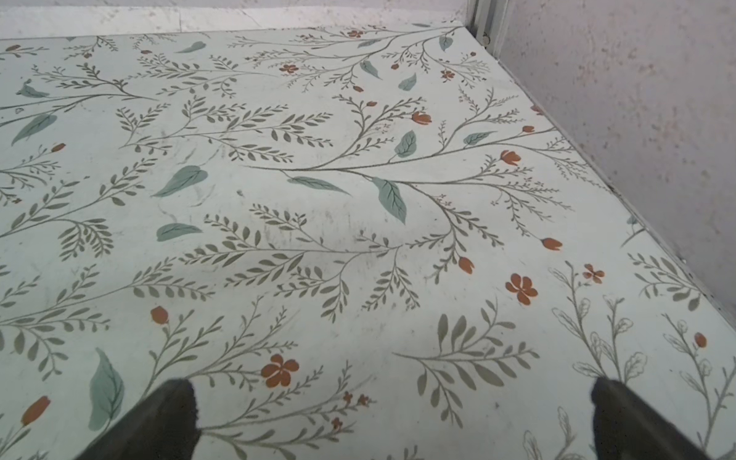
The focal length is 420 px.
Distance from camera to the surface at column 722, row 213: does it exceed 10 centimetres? Yes
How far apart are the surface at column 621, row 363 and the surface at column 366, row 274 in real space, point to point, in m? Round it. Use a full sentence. Taking depth into account, the surface at column 621, row 363 and the surface at column 366, row 274 are 0.13 metres apart.
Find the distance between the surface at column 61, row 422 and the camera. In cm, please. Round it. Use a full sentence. Seen from the camera, the surface at column 61, row 422 lies at a depth of 18 centimetres.
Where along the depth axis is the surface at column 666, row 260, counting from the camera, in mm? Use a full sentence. The surface at column 666, row 260 sits 240 millimetres from the camera.
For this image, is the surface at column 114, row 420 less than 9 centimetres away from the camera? No
